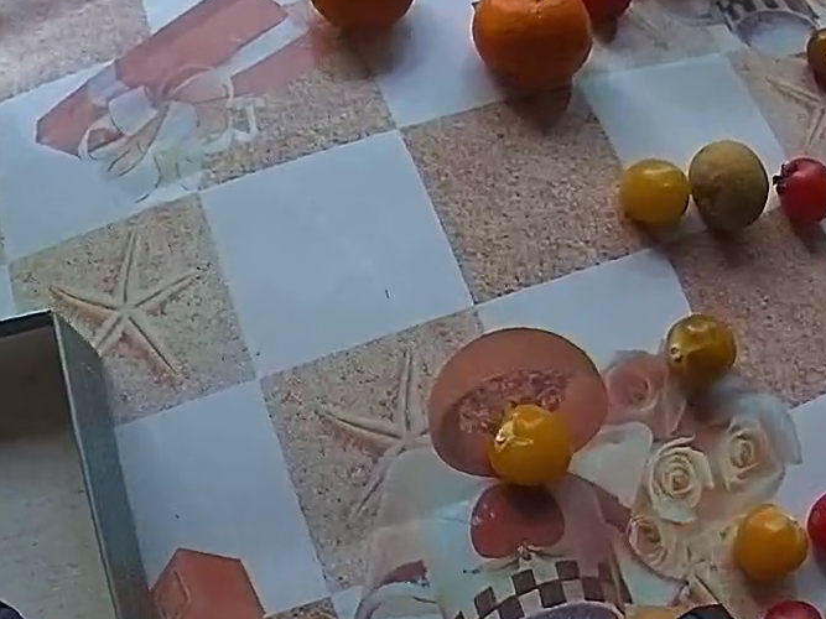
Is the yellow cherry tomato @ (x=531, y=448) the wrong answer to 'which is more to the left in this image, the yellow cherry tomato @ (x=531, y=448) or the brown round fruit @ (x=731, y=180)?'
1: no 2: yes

1

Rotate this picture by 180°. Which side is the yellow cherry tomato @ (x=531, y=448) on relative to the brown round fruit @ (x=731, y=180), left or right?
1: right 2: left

1

